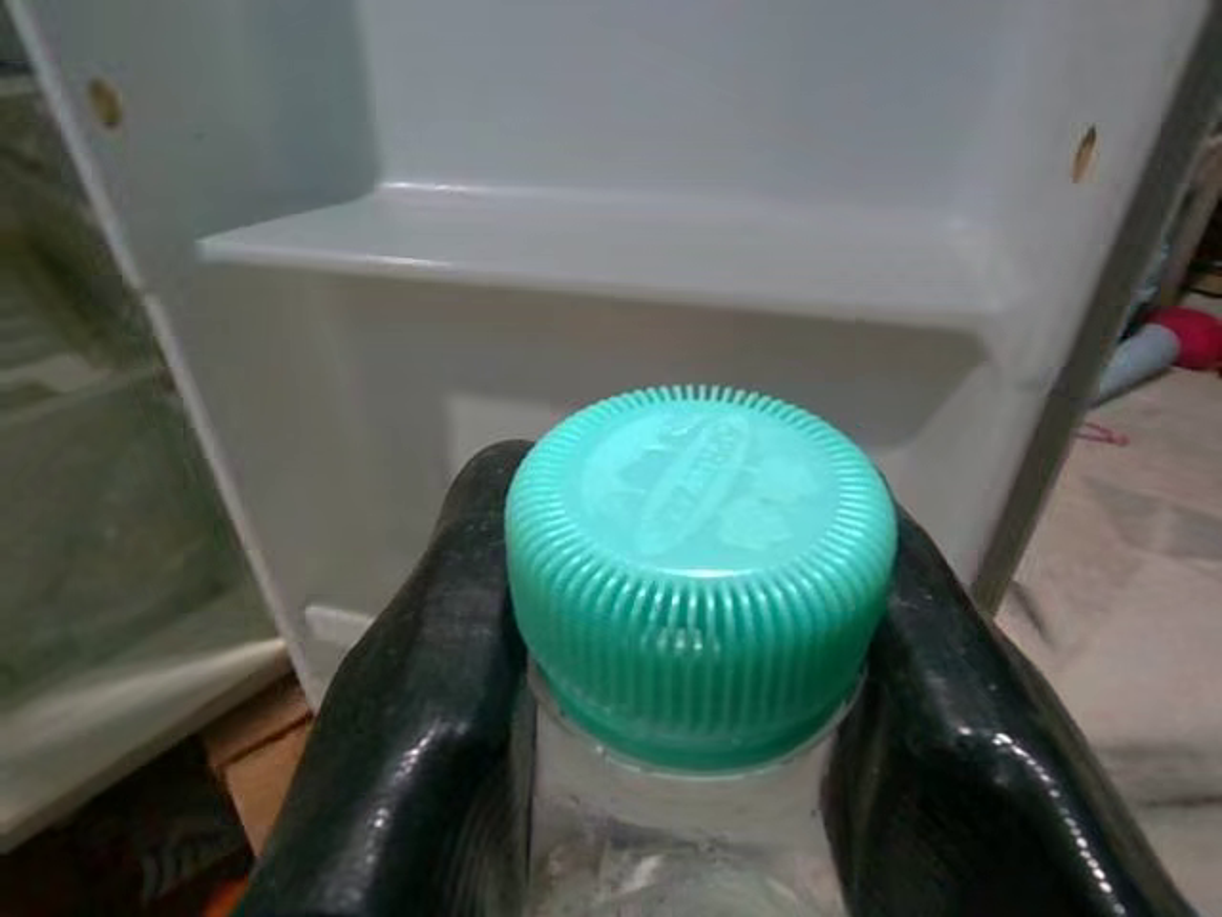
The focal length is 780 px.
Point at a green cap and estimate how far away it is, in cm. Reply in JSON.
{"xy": [701, 533], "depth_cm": 6.1}
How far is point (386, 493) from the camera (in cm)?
46.0
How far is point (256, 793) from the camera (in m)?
0.57
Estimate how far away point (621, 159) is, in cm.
31.5
